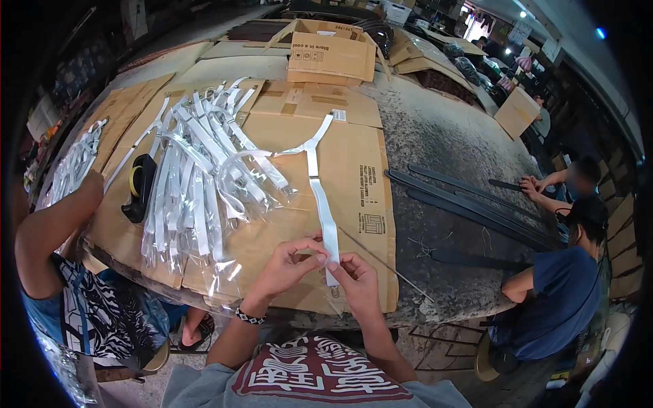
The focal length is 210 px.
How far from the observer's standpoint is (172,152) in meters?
0.468

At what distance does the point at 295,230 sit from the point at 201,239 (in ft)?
0.754

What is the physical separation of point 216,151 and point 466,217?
0.842 m

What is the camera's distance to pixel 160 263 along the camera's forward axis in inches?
14.57

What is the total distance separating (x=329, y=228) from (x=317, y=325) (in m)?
0.222

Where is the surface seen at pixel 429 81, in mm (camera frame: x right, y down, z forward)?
(595, -782, 1002)

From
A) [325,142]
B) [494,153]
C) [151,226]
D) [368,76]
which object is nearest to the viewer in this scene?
[151,226]

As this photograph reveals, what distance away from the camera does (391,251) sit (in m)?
0.513

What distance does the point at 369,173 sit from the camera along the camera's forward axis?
622 millimetres

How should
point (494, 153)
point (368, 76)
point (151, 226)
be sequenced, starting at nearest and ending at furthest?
point (151, 226) < point (368, 76) < point (494, 153)

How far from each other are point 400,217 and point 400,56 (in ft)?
3.974

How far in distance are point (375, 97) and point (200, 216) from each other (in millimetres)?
852

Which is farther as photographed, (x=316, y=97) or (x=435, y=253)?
(x=316, y=97)

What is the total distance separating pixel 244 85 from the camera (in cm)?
69.8

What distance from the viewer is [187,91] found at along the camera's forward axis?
69.3 cm

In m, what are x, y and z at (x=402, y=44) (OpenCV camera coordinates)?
(0.520, -1.223, 1.122)

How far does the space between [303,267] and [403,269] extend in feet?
0.985

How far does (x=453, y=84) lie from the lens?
99.3 centimetres

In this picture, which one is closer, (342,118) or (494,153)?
(342,118)

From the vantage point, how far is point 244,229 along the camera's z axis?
1.542ft

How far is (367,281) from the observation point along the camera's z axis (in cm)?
34.3

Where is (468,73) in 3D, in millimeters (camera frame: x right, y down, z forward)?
(1275, -1266, 1330)

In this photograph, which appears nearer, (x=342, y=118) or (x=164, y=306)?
(x=164, y=306)
